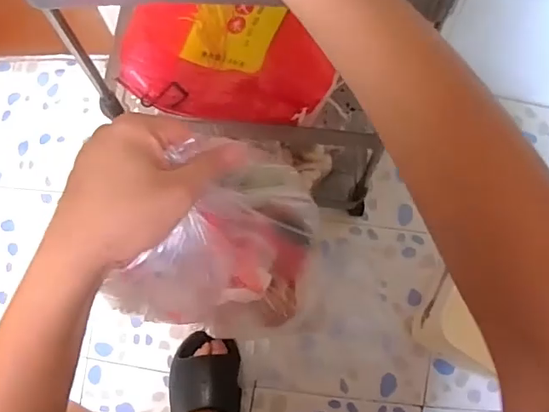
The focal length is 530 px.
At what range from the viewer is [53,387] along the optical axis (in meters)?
0.279

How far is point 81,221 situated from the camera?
284 millimetres

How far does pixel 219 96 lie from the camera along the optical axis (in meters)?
0.632

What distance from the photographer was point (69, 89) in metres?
1.017

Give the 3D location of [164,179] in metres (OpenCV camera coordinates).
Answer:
(-0.066, -0.016, 0.309)

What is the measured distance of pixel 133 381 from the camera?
0.852m

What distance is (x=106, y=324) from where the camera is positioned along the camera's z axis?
2.852 feet

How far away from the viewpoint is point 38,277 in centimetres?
27.5

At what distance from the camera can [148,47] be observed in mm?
626

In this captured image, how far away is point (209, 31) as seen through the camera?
661 mm
